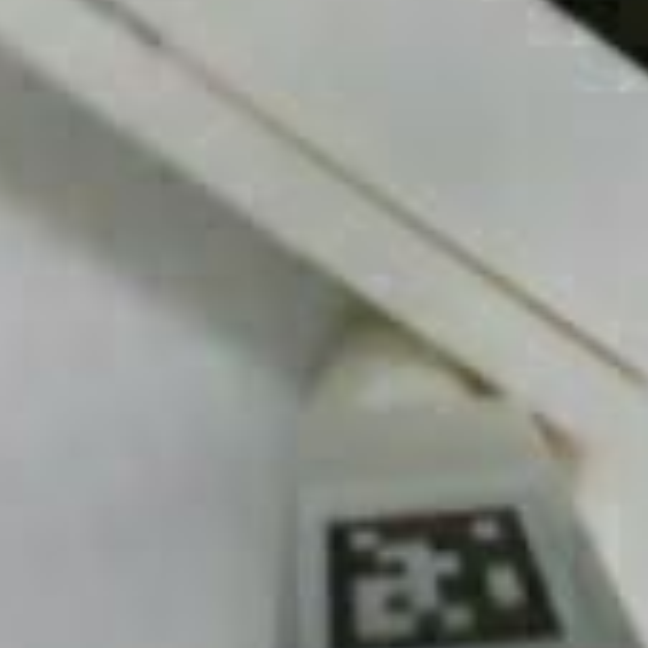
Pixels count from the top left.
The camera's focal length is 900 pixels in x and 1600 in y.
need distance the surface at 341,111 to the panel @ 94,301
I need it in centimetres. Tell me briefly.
roughly 4.9 centimetres

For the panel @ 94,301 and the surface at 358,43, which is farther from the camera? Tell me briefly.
The panel @ 94,301 is deeper.

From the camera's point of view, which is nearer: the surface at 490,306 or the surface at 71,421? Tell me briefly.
The surface at 490,306 is closer to the camera.

